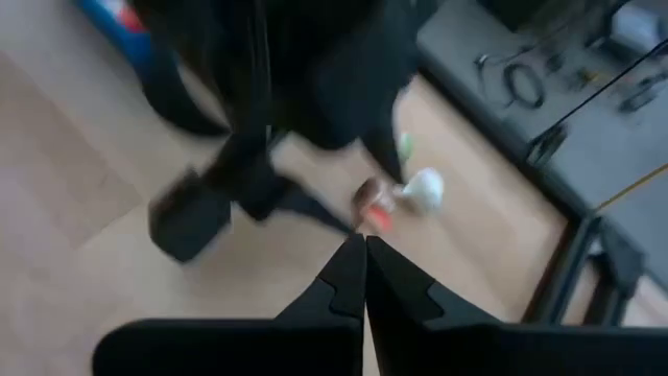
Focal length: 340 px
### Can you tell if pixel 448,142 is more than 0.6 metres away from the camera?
No

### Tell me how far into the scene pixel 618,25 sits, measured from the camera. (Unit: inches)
About 86.1 inches

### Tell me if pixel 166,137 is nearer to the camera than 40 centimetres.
Yes

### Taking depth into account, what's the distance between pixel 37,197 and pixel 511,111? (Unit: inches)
About 76.5 inches

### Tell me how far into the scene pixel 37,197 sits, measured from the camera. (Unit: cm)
About 21.9 centimetres

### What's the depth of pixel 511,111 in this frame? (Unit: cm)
About 175.6 centimetres

